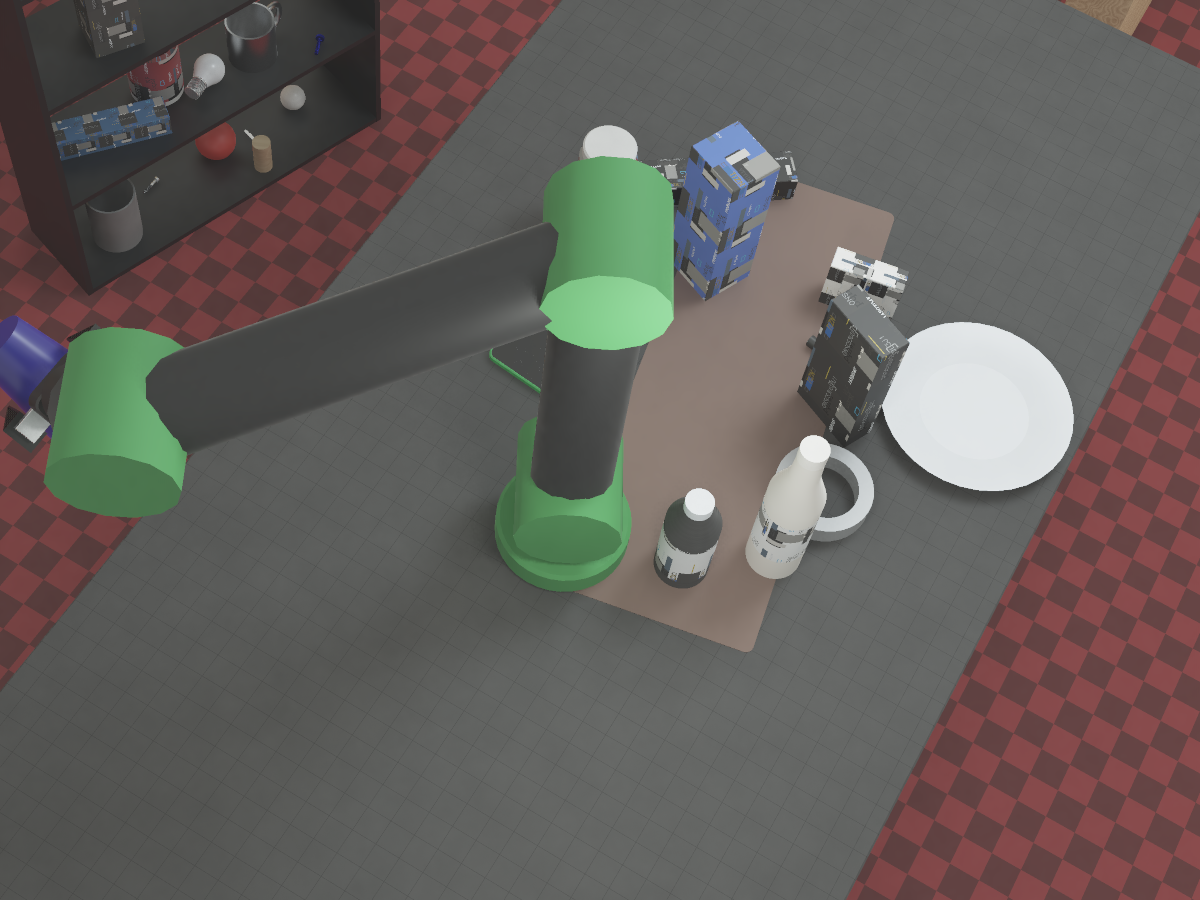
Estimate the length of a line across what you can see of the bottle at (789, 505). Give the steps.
Real span ≈ 5.8 cm
Endpoints: (765, 495), (818, 518)
Span in the image = √((818 - 765)² + (518 - 495)²) = 58 px
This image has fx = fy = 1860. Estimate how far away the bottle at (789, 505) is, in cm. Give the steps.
Distance = focal length · real span / span in the image = 1860 · 5.8 / 58 = 186.0 cm
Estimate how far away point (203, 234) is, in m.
3.085
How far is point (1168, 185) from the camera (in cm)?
229.8
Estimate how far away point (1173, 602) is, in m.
2.924
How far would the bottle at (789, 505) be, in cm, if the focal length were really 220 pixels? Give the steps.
Distance = focal length · real span / span in the image = 220 · 5.8 / 58 = 22.0 cm
